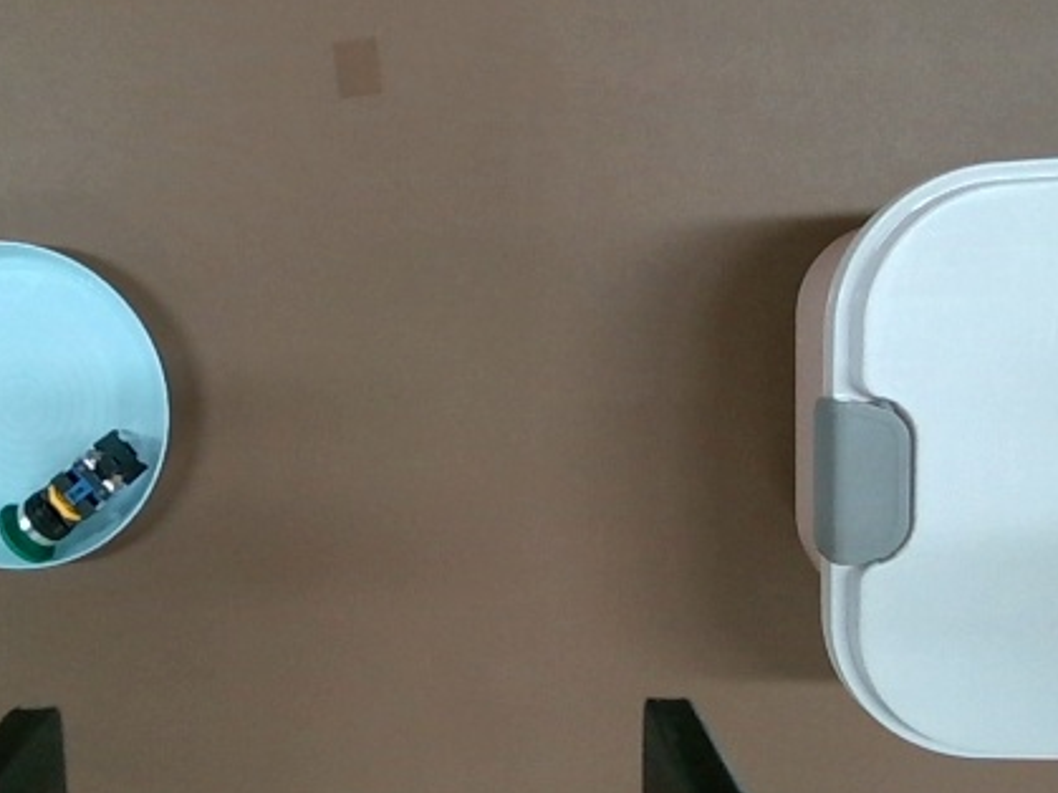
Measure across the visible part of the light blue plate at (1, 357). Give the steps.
Real size ≈ 18.1 cm
Opposite edges: (8, 243), (8, 566)
Size in the image = 566 − 243 = 323 px
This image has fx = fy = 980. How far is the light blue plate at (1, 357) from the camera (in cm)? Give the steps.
Depth = focal length × real size ÷ size in the image = 980 × 18.1 ÷ 323 = 54.9 cm
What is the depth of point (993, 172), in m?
0.36
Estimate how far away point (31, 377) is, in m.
0.55
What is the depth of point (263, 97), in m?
0.52
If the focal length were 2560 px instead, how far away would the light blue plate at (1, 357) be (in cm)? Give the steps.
Depth = focal length × real size ÷ size in the image = 2560 × 18.1 ÷ 323 = 143.5 cm
